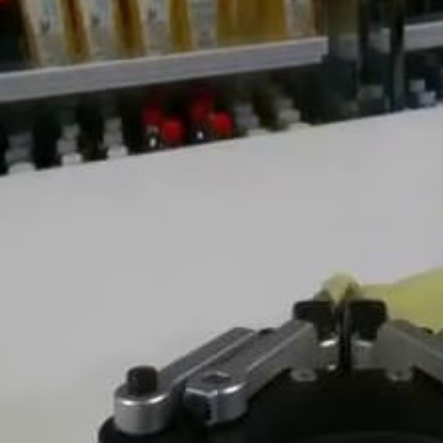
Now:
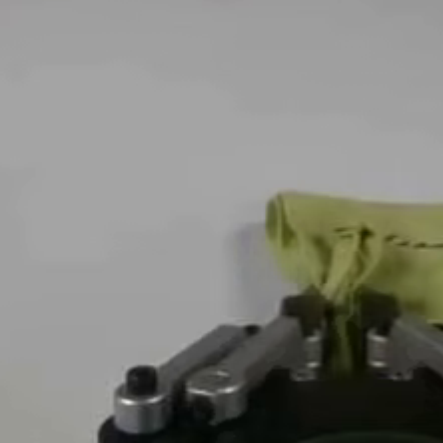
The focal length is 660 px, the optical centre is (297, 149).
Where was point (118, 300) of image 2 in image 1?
out of view
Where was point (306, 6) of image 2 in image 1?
[229, 186]
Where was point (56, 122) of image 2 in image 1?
out of view
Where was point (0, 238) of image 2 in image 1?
out of view
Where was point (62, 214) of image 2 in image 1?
out of view
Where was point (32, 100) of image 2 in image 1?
out of view
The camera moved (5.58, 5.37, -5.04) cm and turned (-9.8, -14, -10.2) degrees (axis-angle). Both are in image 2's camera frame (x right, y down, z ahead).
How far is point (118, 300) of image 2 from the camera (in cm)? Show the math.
Same point in image 1: out of view, so can't triangulate
Estimated depth ≈ 23.7 cm
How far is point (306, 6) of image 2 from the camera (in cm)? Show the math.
Same point in image 1: (229, 186)
Lens distortion: small
With the camera's turn undone = (229, 186) rotated by (9.8, 14, 10.2) degrees = (395, 74)
Parallax in x = 395 - 306 = 89 px
Pixels from centre = 395 - 297 = 98 px
Depth = (focal length * move right - pixels from centre * move ahead) / parallax = (660 * 5.58 - 98 * (-5.04)) / 89 = (3682.8 - (-493.92)) / 89 = 4176.72 / 89 = 46.9 cm
